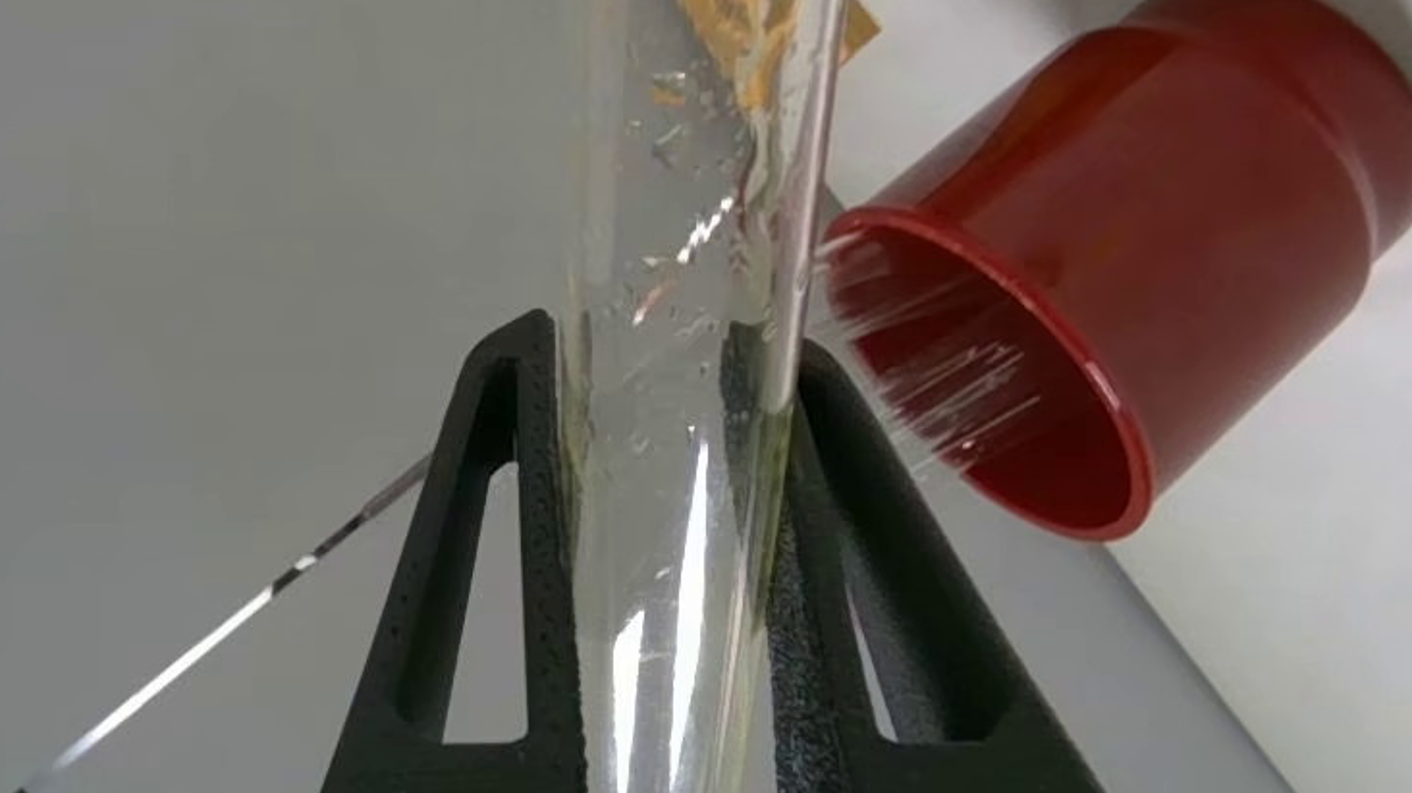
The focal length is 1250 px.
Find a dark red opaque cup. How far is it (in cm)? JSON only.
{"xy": [1173, 193], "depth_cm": 21.6}
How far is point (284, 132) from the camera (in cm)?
41.5
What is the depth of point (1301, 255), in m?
0.220
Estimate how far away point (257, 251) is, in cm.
41.1
